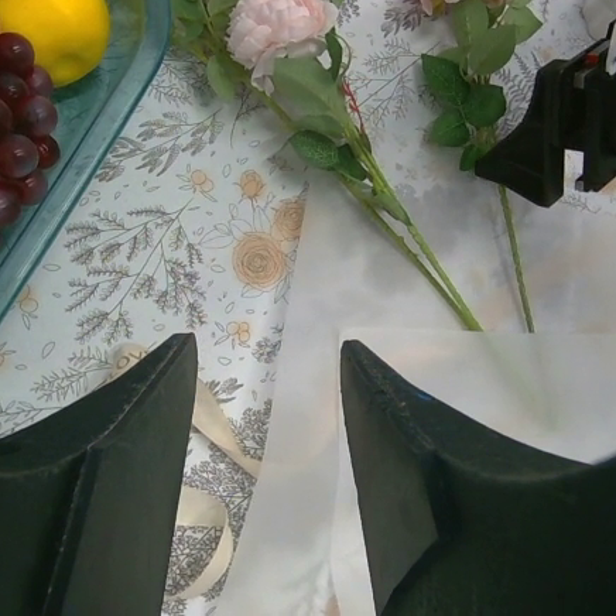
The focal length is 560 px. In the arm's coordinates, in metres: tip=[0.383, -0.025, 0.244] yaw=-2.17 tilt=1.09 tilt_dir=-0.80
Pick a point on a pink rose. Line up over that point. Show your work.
Pink rose: at (280, 21)
Where the gripper would land: (147, 365)
Gap right in the image ≈ 0.060 m
Gap up in the image ≈ 0.205 m
Image right, in the arm's axes = (cos(yaw), sin(yaw)) = (cos(-2.17), sin(-2.17)) = (-0.564, -0.826)
Image up, in the arm's axes = (-sin(yaw), cos(yaw)) = (0.826, -0.564)
Move = gap right · image right + gap up · image up = 0.060 · (-0.564, -0.826) + 0.205 · (0.826, -0.564) = (0.135, -0.165) m
Goal = tip + move = (0.383, -0.025) + (0.135, -0.165) = (0.518, -0.190) m
Distance to move = √(0.135² + (-0.165)²) = 0.213 m
Lined up before the move (within 0.02 m)? 0.213 ≥ 0.02, so no
